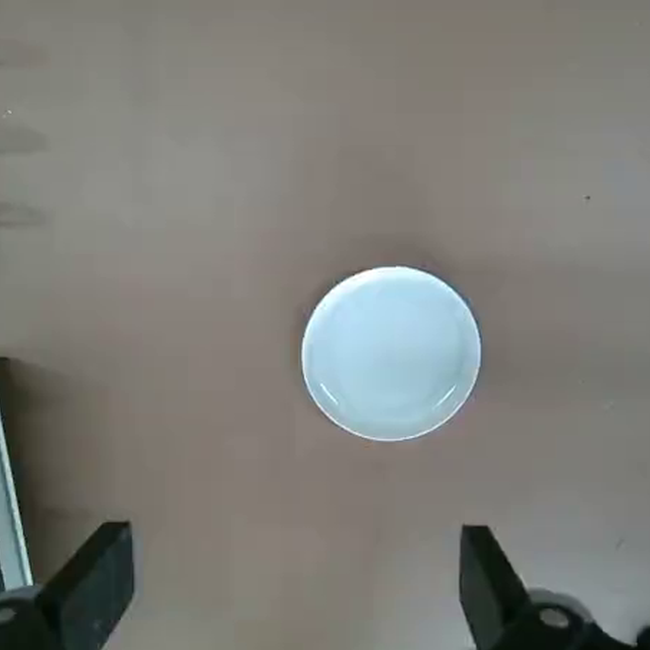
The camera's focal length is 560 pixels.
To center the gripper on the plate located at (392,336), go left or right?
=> Looks like right.
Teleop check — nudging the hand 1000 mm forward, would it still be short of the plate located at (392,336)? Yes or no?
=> no
